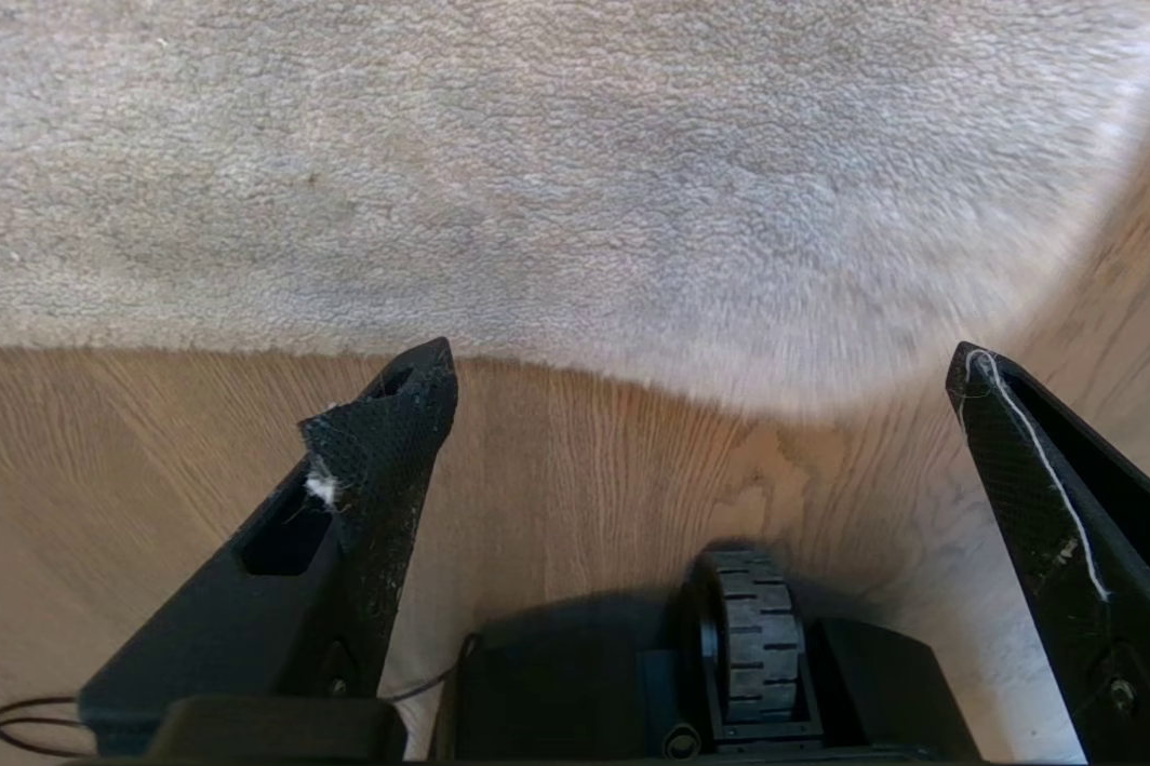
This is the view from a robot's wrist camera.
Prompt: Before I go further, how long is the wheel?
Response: ~5.0 in

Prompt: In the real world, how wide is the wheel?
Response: ~3.1 in

